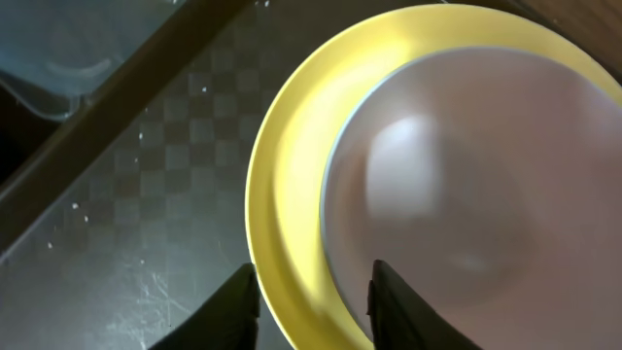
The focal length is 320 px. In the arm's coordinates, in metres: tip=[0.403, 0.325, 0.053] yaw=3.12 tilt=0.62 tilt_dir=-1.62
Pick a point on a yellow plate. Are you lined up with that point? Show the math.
Yellow plate: pixel (292, 194)
Where the gripper would land, going straight down: (305, 270)
Gap right in the image ~ -0.007 m
Gap up in the image ~ 0.035 m
Image right, in the arm's axes = (cos(yaw), sin(yaw)) = (cos(3.12), sin(3.12)) = (-1.000, 0.022)
Image up, in the arm's axes = (-sin(yaw), cos(yaw)) = (-0.022, -1.000)
Move = gap right * image right + gap up * image up = -0.007 * (-1.000, 0.022) + 0.035 * (-0.022, -1.000) = (0.006, -0.035) m
Goal = tip + move = (0.403, 0.325) + (0.006, -0.035) = (0.409, 0.290) m
Distance to move = sqrt(0.006**2 + (-0.035)**2) = 0.036 m
Lined up (within 0.02 m)? 0.036 >= 0.02, so no
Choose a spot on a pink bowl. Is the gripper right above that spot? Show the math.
Pink bowl: pixel (466, 194)
Where the gripper would land, going straight down: (305, 270)
Gap right in the image ~ 0.073 m
Gap up in the image ~ 0.035 m
Image right, in the arm's axes = (cos(yaw), sin(yaw)) = (cos(3.12), sin(3.12)) = (-1.000, 0.022)
Image up, in the arm's axes = (-sin(yaw), cos(yaw)) = (-0.022, -1.000)
Move = gap right * image right + gap up * image up = 0.073 * (-1.000, 0.022) + 0.035 * (-0.022, -1.000) = (-0.074, -0.033) m
Goal = tip + move = (0.403, 0.325) + (-0.074, -0.033) = (0.329, 0.292) m
Distance to move = sqrt((-0.074)**2 + (-0.033)**2) = 0.081 m
Lined up (within 0.02 m)? 0.081 >= 0.02, so no
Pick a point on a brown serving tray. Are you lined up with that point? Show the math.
Brown serving tray: pixel (146, 194)
Where the gripper would land, going straight down: (305, 270)
Gap right in the image ~ -0.079 m
Gap up in the image ~ 0.034 m
Image right, in the arm's axes = (cos(yaw), sin(yaw)) = (cos(3.12), sin(3.12)) = (-1.000, 0.022)
Image up, in the arm's axes = (-sin(yaw), cos(yaw)) = (-0.022, -1.000)
Move = gap right * image right + gap up * image up = -0.079 * (-1.000, 0.022) + 0.034 * (-0.022, -1.000) = (0.078, -0.036) m
Goal = tip + move = (0.403, 0.325) + (0.078, -0.036) = (0.481, 0.289) m
Distance to move = sqrt(0.078**2 + (-0.036)**2) = 0.086 m
Lined up (within 0.02 m)? 0.086 >= 0.02, so no
